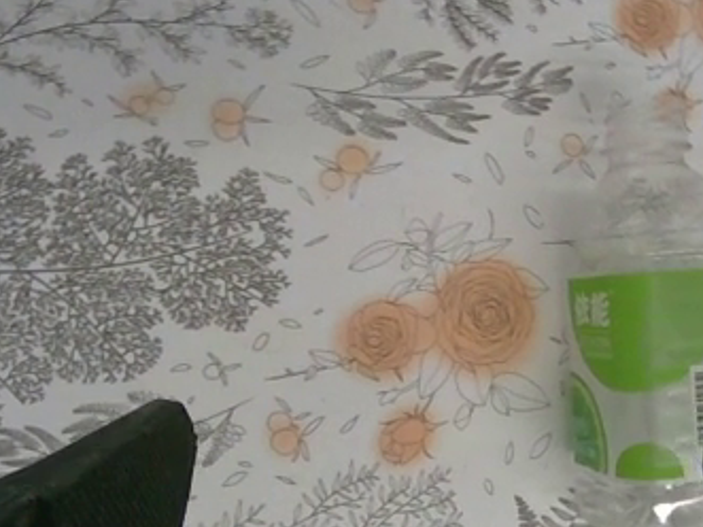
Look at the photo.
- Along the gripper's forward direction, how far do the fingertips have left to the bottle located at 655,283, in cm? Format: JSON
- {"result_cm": 11.1}
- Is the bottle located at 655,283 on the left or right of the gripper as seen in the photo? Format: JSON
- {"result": "right"}
